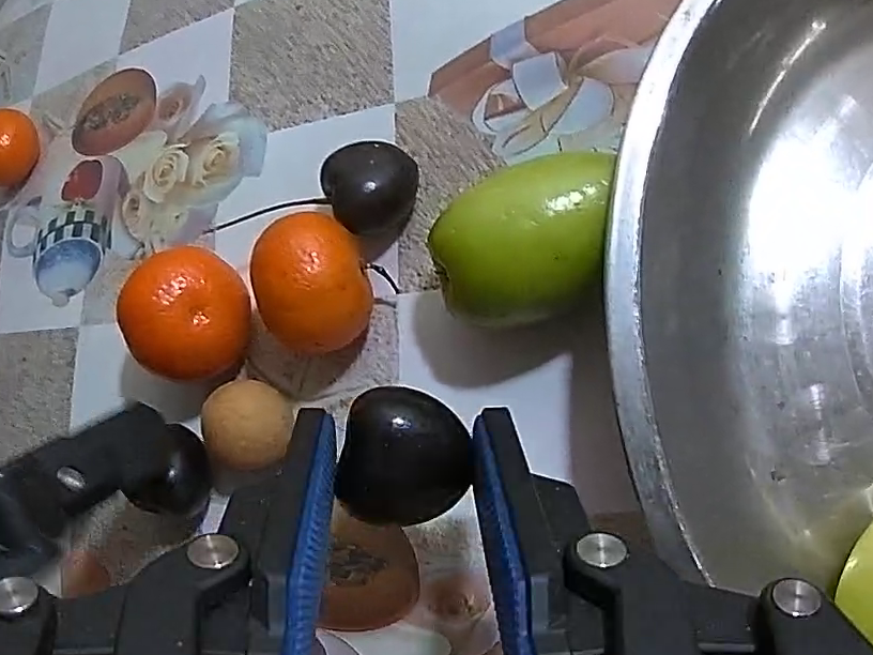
Carrying the green fruit at column 515, row 250 to the small tan fruit at column 247, row 420 means a horizontal move to the left in the frame.
The way the small tan fruit at column 247, row 420 must go, vertically in the frame, to land at the green fruit at column 515, row 250 is up.
